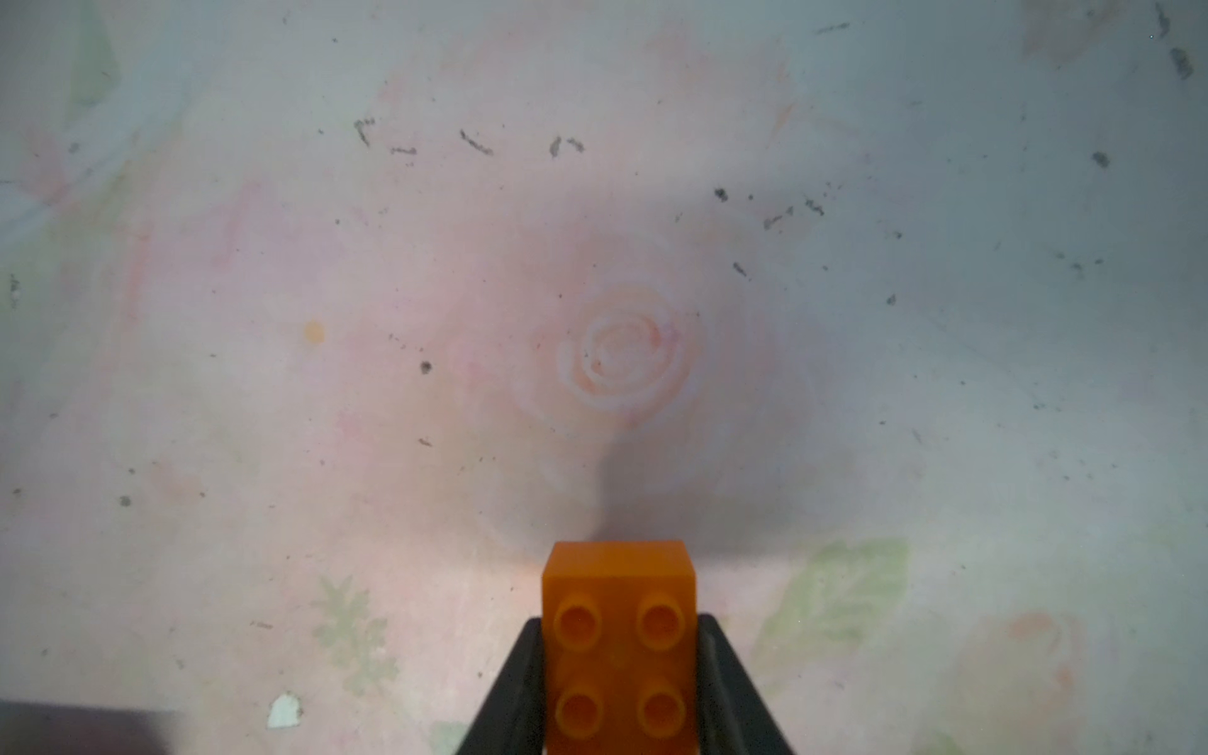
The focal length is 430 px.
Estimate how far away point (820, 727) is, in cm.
12.9
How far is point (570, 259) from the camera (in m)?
0.122
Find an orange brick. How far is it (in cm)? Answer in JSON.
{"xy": [618, 591], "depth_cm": 8.0}
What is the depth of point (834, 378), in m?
0.124
